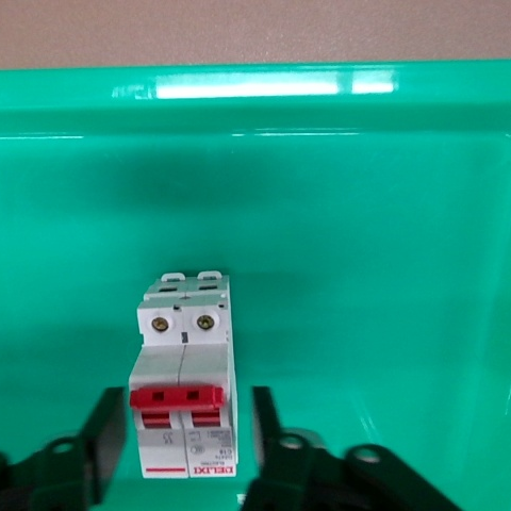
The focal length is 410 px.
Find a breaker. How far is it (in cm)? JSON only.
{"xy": [182, 351], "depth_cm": 15.8}
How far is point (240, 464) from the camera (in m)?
0.231
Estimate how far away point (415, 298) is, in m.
0.197
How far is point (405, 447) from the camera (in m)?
0.222
